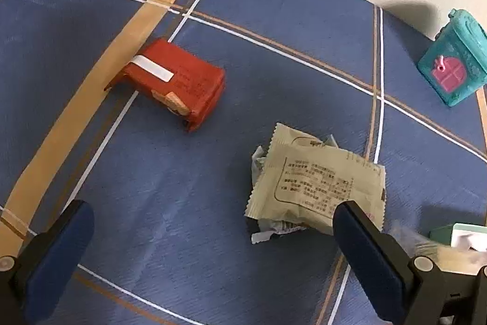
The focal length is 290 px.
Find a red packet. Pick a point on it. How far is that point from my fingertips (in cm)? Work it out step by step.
Where the fingertips would meet: pixel (211, 195), depth ≈ 13.1 cm
Red packet: pixel (173, 85), depth ≈ 19.4 cm
Ahead = object depth − fingertip depth = 19.4 − 13.1 = 6.3 cm
Right of the fingertips ≈ -2.6 cm
Down from the fingertips ≈ -5.9 cm
Total distance = √(ahead² + right² + down²) = √(6.3² + (-2.6)² + (-5.9)²) = 9.0 cm
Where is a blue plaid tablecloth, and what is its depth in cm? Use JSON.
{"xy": [73, 34], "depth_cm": 23.3}
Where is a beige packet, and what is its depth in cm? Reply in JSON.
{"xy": [318, 181], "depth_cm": 15.6}
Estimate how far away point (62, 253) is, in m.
0.078
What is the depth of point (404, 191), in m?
0.201
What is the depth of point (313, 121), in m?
0.220
